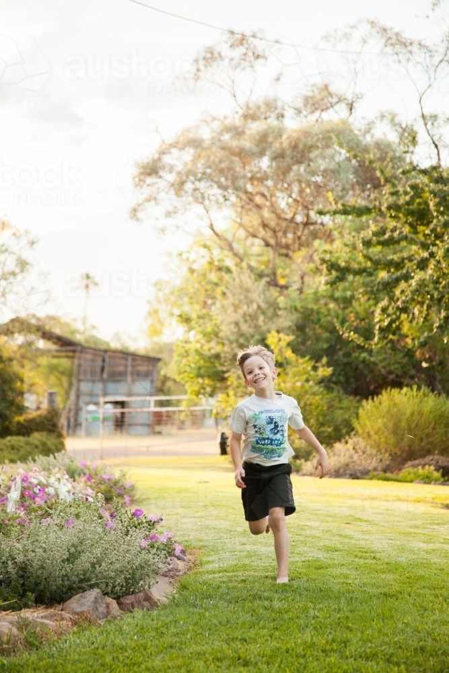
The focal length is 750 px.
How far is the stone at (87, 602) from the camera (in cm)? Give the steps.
Opposite edges: (62, 607), (106, 607)
Actual size ≈ 24.9 cm
Size in pixels = 106 − 62 = 44 px
Depth = focal length × actual size / size in pixels = 750 × 24.9 / 44 = 424.4 cm
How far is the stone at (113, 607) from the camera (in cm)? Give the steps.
Opposite edges: (106, 596), (111, 618)
Actual size ≈ 12.9 cm
Size in pixels = √((111 − 106)² + (618 − 596)²) = 23 px
Depth = focal length × actual size / size in pixels = 750 × 12.9 / 23 = 420.7 cm
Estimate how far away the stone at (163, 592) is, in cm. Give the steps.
Opposite edges: (172, 579), (158, 602)
Actual size ≈ 17.1 cm
Size in pixels = √((172 − 158)² + (602 − 579)²) = 27 px
Depth = focal length × actual size / size in pixels = 750 × 17.1 / 27 = 475.0 cm
